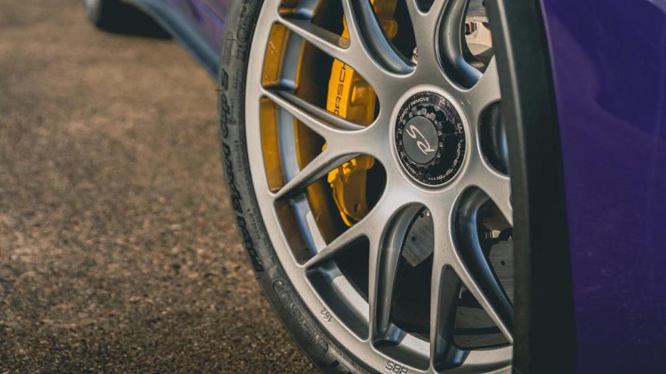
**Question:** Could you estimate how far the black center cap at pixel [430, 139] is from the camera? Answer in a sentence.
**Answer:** From the viewpoint of this photo, the black center cap at pixel [430, 139] is 4.9 ft away.

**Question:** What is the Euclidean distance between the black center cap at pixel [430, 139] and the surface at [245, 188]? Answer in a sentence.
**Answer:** The vector from the black center cap at pixel [430, 139] to the surface at [245, 188] has a length of 1.1 ft.

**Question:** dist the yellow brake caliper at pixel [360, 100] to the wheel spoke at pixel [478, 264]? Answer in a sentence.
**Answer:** The segment joining the yellow brake caliper at pixel [360, 100] and the wheel spoke at pixel [478, 264] has a length of 1.0 ft.

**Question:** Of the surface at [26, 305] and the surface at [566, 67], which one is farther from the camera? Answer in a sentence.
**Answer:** Of the two, the surface at [566, 67] and the surface at [26, 305], the farther is the surface at [26, 305].

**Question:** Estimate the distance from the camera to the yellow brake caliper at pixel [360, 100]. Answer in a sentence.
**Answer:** From the viewpoint of this photo, the yellow brake caliper at pixel [360, 100] is 5.7 ft away.

